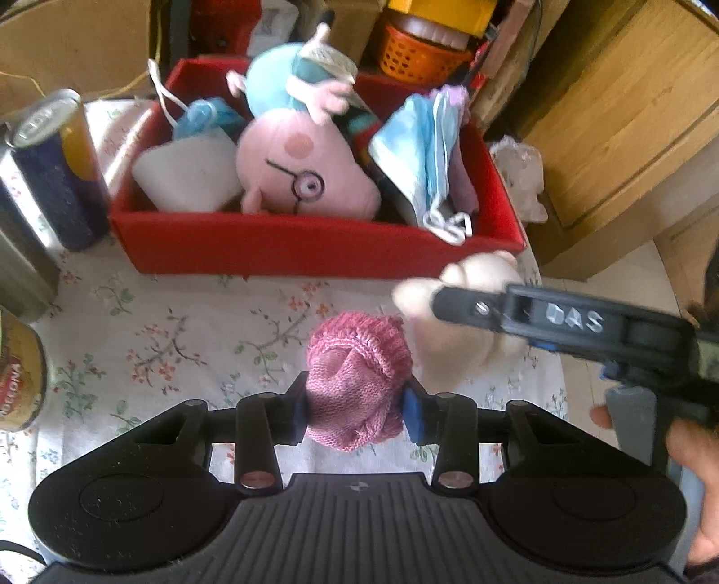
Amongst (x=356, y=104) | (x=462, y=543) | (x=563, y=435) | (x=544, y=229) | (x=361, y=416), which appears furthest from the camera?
(x=544, y=229)

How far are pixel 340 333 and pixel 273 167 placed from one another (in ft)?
0.393

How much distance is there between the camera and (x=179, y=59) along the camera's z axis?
393 millimetres

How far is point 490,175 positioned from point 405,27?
0.528 metres

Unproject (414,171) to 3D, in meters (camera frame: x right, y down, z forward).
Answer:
(0.037, -0.087, 0.209)

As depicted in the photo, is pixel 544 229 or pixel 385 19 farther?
pixel 544 229

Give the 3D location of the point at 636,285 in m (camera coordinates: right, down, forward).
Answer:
(1.045, -0.064, 0.944)

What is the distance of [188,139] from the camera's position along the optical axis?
0.181m

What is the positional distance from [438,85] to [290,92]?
0.639 meters

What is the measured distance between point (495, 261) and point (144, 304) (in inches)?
8.98

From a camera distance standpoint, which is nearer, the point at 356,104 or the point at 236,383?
the point at 236,383

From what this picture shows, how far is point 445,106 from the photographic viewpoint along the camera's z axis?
0.216 m

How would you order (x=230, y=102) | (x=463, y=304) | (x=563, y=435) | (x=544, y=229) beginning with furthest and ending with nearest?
(x=544, y=229) → (x=230, y=102) → (x=463, y=304) → (x=563, y=435)

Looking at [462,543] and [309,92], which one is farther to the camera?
[309,92]

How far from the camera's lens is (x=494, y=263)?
0.633 feet

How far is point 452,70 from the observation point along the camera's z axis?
60.9 cm

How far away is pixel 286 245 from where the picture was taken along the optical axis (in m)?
0.190

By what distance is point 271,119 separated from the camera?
18.7cm

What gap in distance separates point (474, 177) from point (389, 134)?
0.102 metres

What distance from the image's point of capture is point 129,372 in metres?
0.173

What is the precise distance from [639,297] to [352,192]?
50.50 inches

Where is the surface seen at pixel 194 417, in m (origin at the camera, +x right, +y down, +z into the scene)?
(-0.045, 0.031, 0.081)

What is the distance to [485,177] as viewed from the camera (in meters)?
0.262
